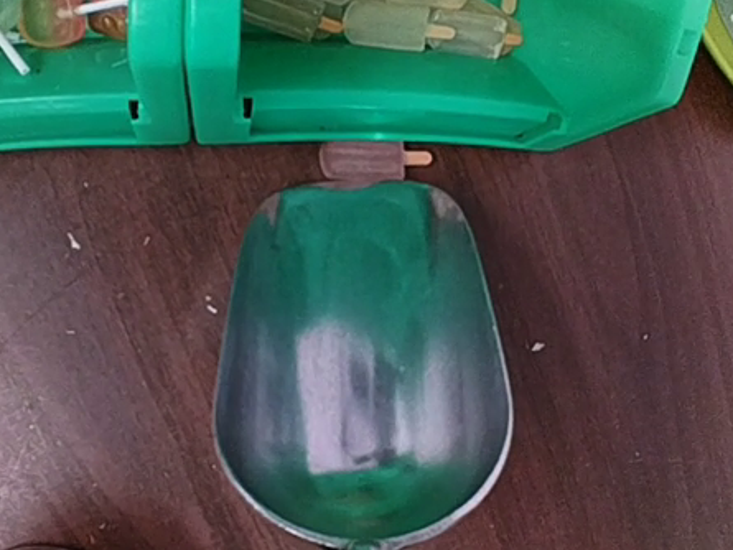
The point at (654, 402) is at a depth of 21 centimetres.
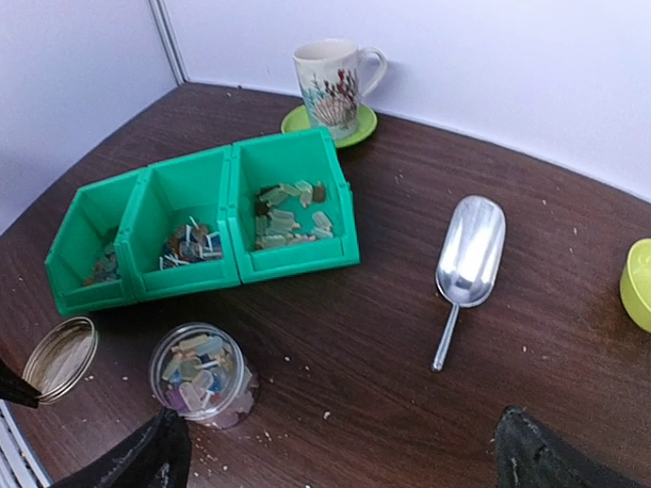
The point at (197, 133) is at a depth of 62 centimetres.
